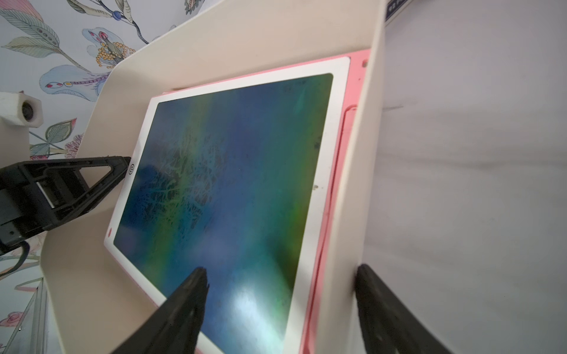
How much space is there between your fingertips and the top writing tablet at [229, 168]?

Approximately 0.086 m.

